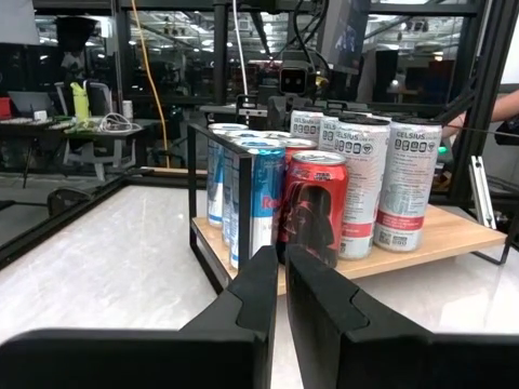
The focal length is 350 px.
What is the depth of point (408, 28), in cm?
312.8
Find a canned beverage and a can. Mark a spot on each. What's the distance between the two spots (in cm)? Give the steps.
Canned beverage: at (361, 144), depth ≈ 35.5 cm
Can: at (416, 133), depth ≈ 37.6 cm
Offset in the image plane ≈ 6.9 cm
Depth offset = 37.6 − 35.5 = 2.1 cm
Distance = √(offset in the image plane² + depth offset²) = √(6.9² + 2.1²) = 7.2 cm
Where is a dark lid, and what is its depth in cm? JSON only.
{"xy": [358, 119], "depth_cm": 37.2}
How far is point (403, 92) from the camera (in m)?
3.31
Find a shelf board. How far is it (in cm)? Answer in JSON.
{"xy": [454, 237], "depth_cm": 47.0}
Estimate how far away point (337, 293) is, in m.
0.07
